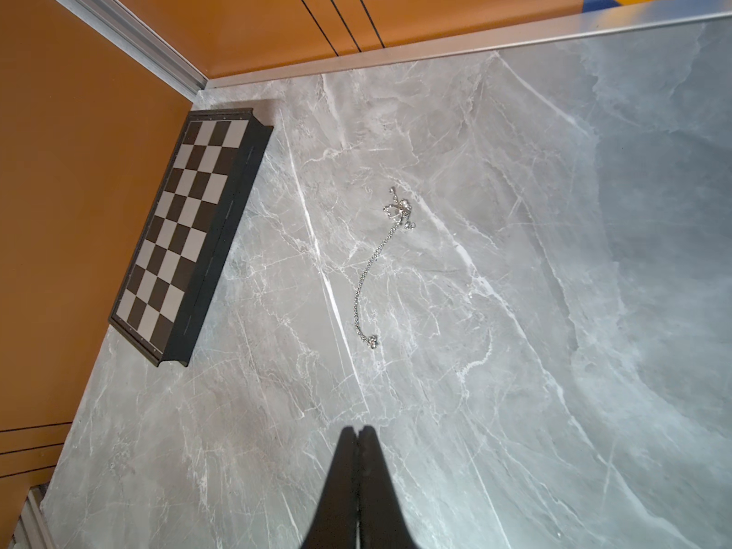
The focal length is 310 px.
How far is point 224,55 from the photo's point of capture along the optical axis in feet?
1.615

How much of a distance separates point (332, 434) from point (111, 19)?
2.110 ft

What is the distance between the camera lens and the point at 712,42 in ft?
0.680

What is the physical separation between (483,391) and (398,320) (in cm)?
8.2

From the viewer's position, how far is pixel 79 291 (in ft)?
1.675

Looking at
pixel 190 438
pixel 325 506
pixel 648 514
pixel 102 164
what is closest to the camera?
pixel 325 506

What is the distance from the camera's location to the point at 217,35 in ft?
1.484

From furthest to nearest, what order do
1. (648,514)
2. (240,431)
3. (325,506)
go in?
1. (240,431)
2. (648,514)
3. (325,506)

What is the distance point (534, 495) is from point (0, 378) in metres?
0.712

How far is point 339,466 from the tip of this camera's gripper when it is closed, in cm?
2.0

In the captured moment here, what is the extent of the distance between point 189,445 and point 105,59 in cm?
56.4

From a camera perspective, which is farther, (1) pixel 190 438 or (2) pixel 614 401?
(1) pixel 190 438

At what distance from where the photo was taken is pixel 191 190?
40.6 centimetres

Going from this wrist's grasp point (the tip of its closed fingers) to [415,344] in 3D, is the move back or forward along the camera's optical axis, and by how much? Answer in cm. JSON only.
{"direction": "forward", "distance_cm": 16.0}

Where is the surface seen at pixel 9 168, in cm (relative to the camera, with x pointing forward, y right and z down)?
(41.7, -50.5, -14.0)

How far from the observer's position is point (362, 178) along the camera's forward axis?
32.1 cm

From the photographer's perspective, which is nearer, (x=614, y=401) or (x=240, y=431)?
(x=614, y=401)

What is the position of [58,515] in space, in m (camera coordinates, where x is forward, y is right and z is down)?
(0.457, -0.463, 0.338)

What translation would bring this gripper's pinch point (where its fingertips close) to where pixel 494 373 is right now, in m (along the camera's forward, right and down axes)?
(0.129, 0.094, 0.017)

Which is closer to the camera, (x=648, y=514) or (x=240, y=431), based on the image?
(x=648, y=514)

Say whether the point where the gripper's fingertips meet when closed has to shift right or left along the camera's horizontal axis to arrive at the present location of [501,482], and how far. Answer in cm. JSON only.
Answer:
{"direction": "right", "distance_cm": 9.2}

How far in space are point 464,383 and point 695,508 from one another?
0.125 m

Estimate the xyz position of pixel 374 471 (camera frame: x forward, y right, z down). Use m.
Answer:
(0.075, 0.002, 0.044)

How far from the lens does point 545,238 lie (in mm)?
229

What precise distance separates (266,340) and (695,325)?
1.108 ft

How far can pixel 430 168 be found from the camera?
0.285 m

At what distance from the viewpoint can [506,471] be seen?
8.25 inches
